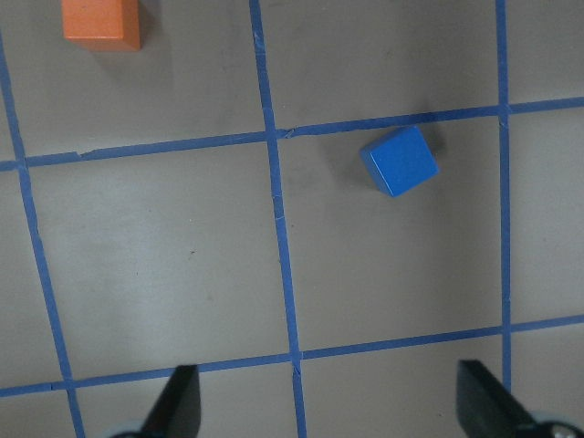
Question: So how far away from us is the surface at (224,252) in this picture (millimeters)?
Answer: 439 millimeters

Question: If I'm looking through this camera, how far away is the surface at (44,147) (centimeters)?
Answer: 41 centimeters

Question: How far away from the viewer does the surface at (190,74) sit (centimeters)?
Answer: 41 centimeters

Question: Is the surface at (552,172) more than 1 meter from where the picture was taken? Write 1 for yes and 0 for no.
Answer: 0

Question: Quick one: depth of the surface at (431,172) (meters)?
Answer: 0.38 meters

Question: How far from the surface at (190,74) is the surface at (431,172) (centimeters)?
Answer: 24 centimeters

